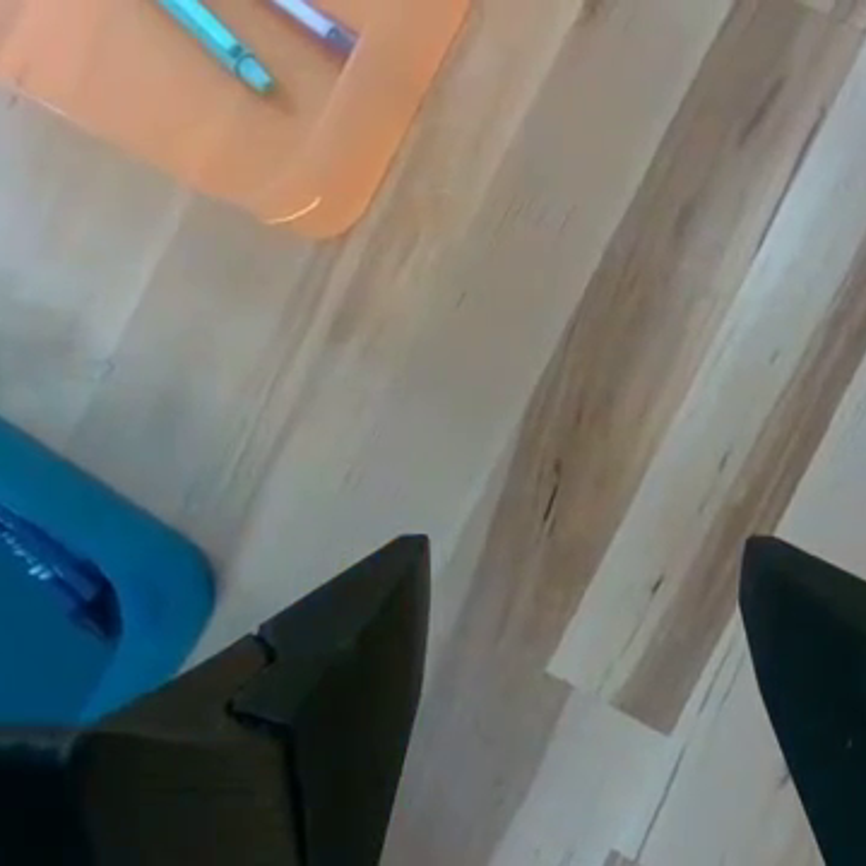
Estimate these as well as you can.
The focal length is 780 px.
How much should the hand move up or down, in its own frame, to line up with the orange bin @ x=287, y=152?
Up by 0.057 m.
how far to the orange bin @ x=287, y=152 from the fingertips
0.211 m.
